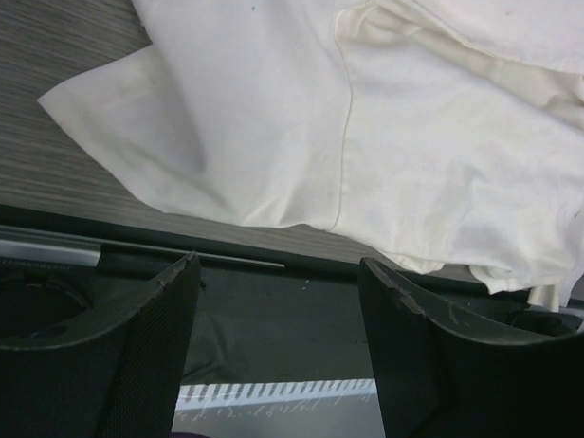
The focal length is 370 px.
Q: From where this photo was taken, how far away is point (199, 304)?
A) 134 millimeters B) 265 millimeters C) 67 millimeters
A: B
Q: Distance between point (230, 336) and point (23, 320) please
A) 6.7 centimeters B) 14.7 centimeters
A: B
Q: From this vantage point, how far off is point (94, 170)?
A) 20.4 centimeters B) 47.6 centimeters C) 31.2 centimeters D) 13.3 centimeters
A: A
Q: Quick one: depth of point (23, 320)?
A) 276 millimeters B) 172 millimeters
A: B
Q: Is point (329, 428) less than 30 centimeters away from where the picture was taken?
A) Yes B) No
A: B
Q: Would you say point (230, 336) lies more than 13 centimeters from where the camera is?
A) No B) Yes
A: B
